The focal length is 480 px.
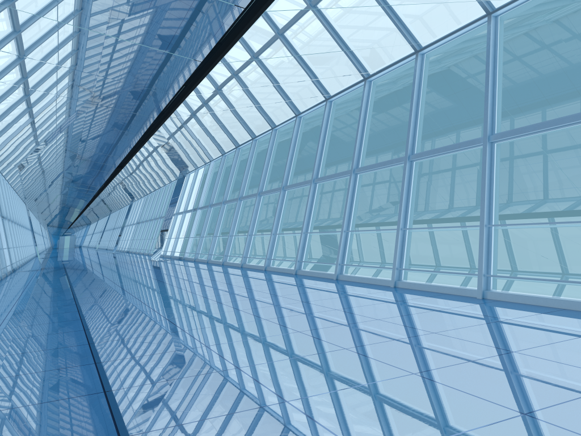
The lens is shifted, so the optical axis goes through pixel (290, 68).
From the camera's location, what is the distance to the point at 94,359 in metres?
4.42

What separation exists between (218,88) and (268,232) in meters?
25.5

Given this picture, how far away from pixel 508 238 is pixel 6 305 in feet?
161

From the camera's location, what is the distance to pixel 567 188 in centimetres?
5164

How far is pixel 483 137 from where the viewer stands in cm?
760

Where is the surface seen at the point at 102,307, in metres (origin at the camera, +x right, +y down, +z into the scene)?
(-3.06, 3.90, 7.84)

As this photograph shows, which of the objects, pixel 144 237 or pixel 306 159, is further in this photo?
pixel 306 159

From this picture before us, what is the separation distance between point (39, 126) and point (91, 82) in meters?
5.25

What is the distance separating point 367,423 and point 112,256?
110 ft

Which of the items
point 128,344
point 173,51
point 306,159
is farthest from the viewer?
point 306,159

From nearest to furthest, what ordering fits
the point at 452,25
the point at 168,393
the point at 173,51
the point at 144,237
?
the point at 168,393, the point at 173,51, the point at 452,25, the point at 144,237

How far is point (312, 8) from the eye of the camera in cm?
610

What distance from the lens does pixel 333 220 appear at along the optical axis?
120 feet

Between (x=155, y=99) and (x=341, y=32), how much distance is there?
4194 millimetres

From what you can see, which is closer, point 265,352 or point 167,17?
point 265,352

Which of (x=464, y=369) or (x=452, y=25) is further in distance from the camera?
(x=452, y=25)

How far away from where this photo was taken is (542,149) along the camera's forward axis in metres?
52.5

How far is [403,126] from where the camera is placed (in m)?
46.8

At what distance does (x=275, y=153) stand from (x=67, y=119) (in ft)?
86.4

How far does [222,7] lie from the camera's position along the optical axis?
5760 millimetres

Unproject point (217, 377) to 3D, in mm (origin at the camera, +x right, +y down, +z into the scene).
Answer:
(-558, 2350, 3648)

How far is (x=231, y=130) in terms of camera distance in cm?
1504

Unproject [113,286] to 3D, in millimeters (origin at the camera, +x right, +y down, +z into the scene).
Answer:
(-4142, 5110, 11258)
